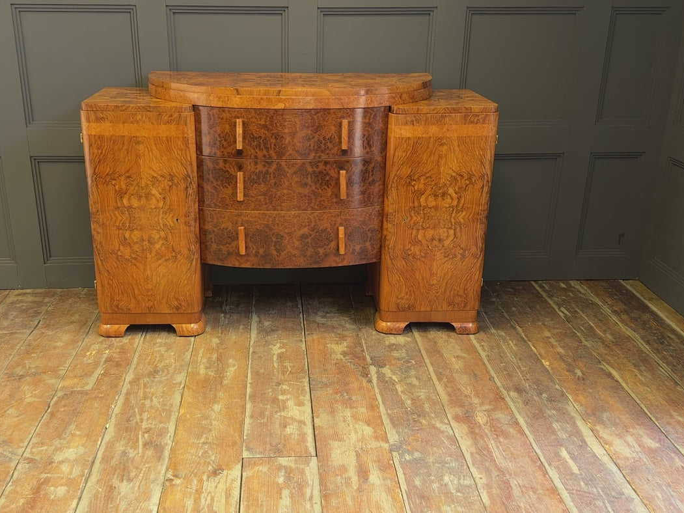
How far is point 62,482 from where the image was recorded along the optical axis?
167cm

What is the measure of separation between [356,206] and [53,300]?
129cm

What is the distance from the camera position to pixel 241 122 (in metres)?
2.18

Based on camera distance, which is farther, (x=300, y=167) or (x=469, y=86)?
(x=469, y=86)

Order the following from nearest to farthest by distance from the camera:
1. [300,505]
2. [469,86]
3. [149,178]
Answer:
[300,505] → [149,178] → [469,86]

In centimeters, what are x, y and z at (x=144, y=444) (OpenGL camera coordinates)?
(-53, -50, -183)

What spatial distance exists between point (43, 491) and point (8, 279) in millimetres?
1382

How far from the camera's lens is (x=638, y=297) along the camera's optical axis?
9.42 feet

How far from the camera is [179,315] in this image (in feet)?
7.94

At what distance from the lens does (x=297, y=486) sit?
5.57 ft

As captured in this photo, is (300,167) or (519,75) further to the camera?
(519,75)

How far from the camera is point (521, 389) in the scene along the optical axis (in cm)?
217

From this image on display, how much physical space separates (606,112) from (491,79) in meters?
0.50

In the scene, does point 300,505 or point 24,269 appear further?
point 24,269

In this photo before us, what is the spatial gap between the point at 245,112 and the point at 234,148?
121 millimetres

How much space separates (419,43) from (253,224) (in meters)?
0.99

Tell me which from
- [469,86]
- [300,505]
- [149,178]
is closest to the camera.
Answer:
[300,505]

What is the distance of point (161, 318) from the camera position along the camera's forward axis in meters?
2.42

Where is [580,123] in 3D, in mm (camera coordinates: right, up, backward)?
(947, 531, -2814)

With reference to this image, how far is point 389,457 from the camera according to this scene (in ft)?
5.97

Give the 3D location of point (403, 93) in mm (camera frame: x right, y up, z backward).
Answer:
(199, 535, -2282)

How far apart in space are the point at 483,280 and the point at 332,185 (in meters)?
0.98

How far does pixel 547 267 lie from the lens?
3.01 m
